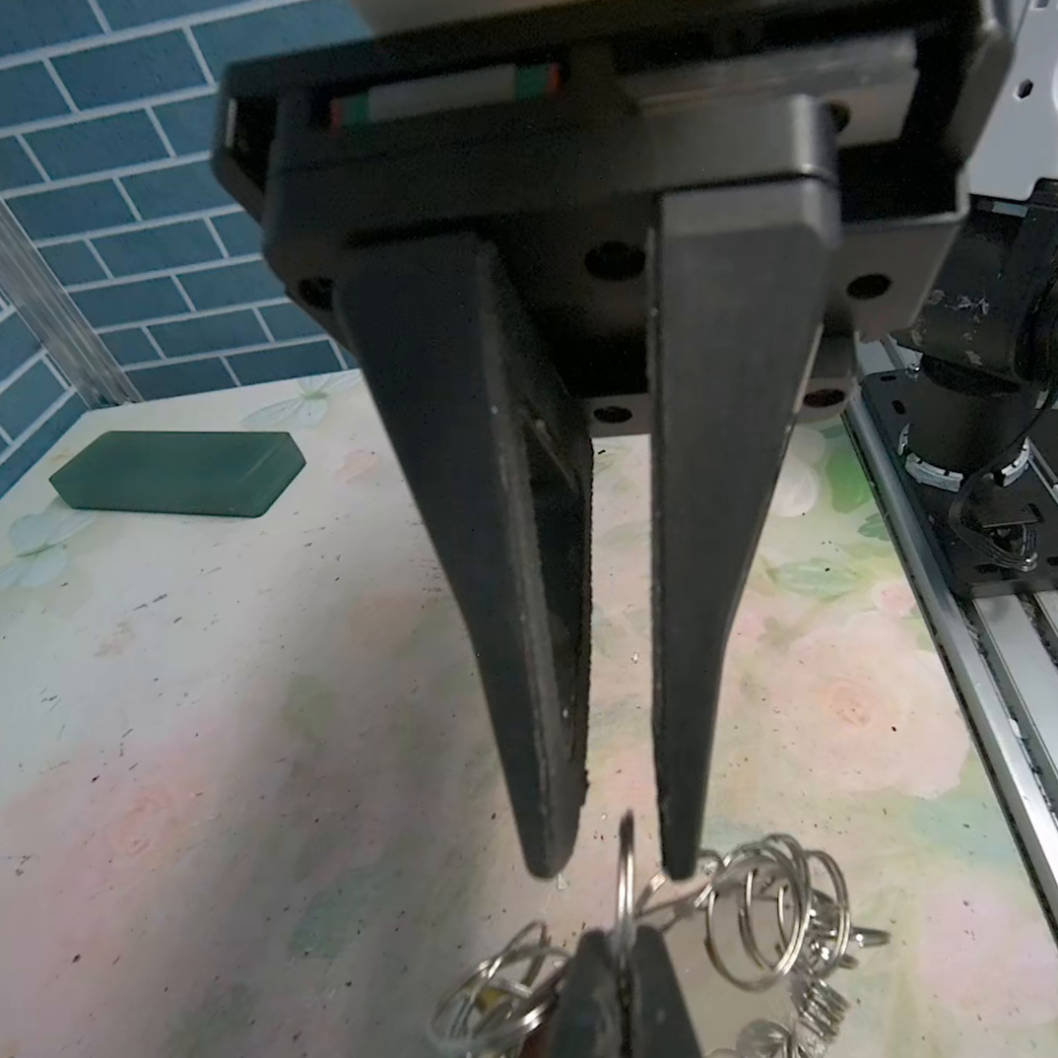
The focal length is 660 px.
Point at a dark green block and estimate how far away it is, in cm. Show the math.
Pixel: (139, 472)
Endpoints: (53, 474), (297, 474)
Span in pixels = 297 - 53 = 244 px
Real span: about 20.1 cm
Distance from the camera = focal length * real span / span in pixels = 660 * 20.1 / 244 = 54.4 cm
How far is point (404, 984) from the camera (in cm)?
26.2
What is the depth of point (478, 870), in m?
0.288
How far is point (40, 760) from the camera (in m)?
0.369
